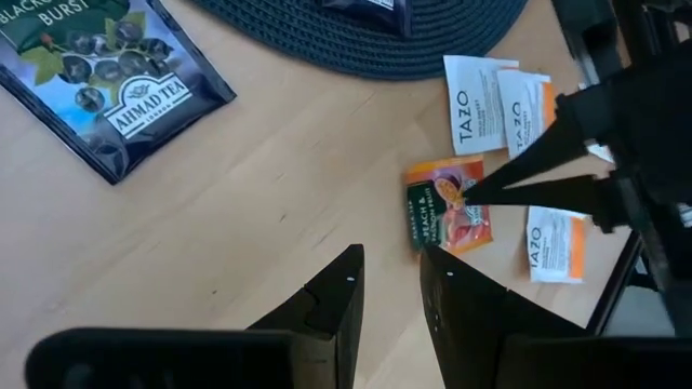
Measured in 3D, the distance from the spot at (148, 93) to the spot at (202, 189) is 4.4cm.
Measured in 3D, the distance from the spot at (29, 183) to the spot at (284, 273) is 10.7cm.
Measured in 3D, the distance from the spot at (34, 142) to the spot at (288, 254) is 10.9cm.
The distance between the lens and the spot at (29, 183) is 12.5cm.
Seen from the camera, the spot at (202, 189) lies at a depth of 15.6cm.
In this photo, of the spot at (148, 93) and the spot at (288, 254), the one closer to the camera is the spot at (148, 93).
